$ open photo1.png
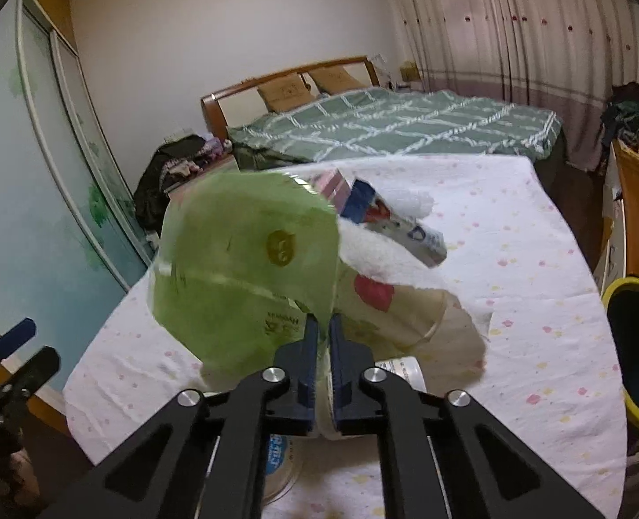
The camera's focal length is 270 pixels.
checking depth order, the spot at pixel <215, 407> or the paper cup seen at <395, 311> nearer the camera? Should be the spot at pixel <215, 407>.
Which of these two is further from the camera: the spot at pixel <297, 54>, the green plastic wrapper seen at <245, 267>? Looks like the spot at pixel <297, 54>.
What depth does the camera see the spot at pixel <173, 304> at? About 15.7 cm from the camera.
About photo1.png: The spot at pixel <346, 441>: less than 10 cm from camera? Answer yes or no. No.
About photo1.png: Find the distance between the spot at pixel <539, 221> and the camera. Looks like 26.1 cm.
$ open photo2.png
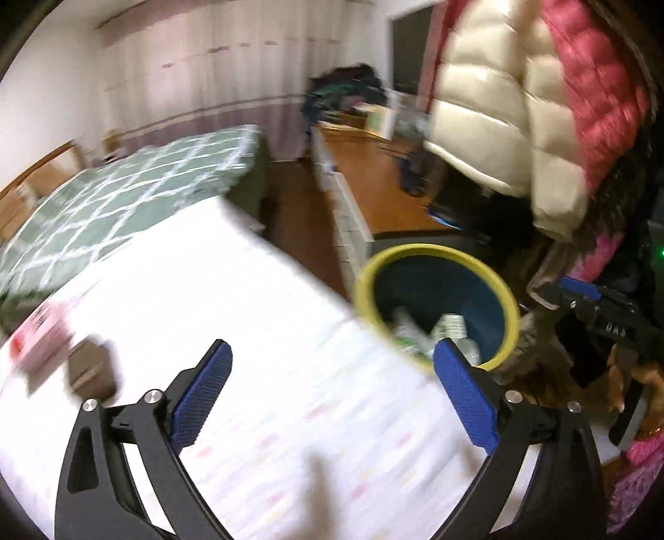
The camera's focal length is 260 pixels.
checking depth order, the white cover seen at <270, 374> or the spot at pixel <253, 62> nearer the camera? The closer one is the white cover seen at <270, 374>.
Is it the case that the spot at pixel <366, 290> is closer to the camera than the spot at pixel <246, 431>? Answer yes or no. No.
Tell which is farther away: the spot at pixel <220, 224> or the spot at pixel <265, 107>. The spot at pixel <265, 107>.
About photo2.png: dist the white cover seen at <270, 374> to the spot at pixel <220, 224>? Roughly 21.8 cm.
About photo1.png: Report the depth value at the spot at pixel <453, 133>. Estimated at 102.8 cm.
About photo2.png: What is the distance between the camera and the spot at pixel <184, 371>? 7.9 cm, roughly.
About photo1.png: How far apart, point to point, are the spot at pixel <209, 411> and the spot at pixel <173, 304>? Estimated: 11.3 cm.
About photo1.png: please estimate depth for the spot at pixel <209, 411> It's 6.5 cm away.
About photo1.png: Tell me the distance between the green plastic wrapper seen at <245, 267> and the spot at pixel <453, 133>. It comes to 124.3 cm.
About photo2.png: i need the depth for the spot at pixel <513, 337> It's 26.0 cm away.
